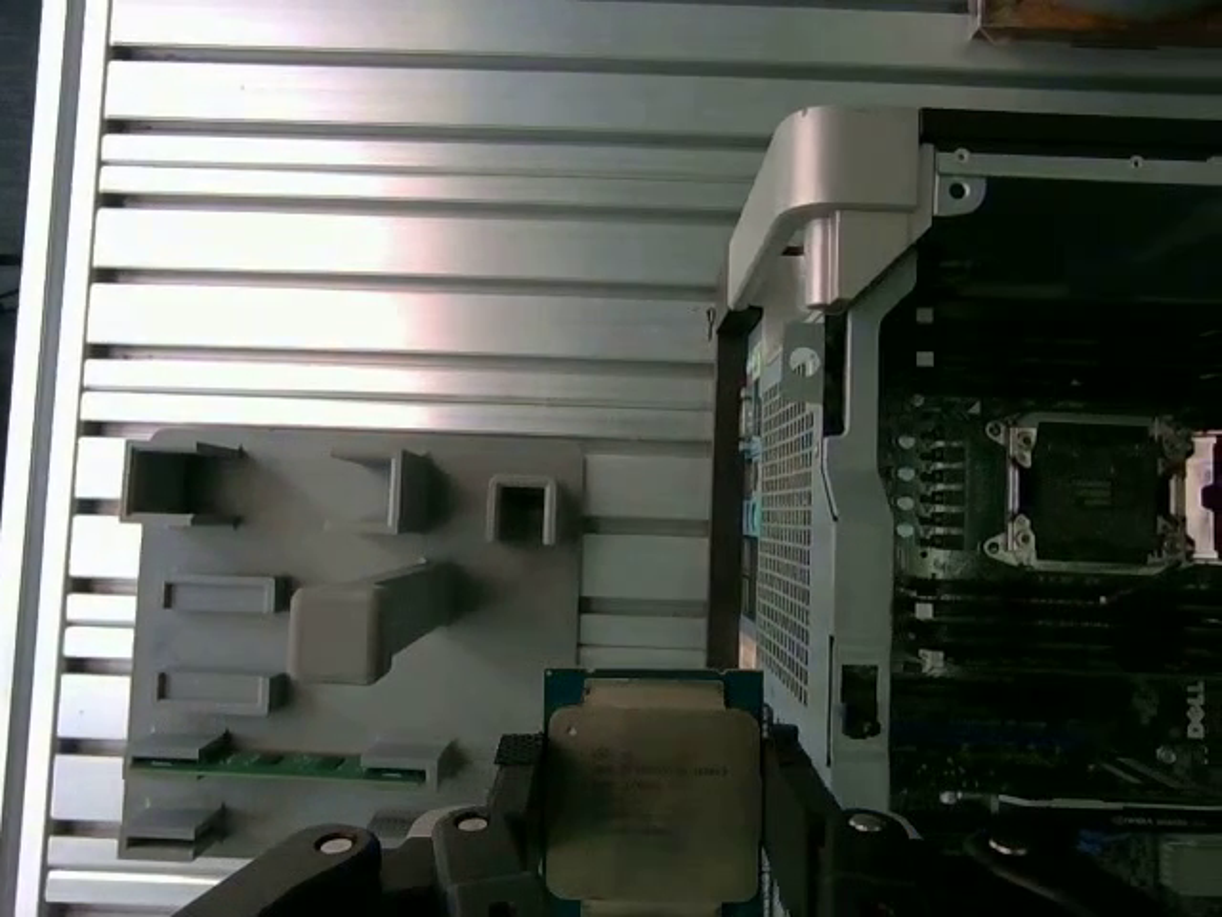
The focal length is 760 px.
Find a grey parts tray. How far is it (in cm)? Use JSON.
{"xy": [358, 597], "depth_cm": 22.8}
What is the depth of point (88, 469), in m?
0.38
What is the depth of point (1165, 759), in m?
0.34
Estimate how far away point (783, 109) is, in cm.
38.2
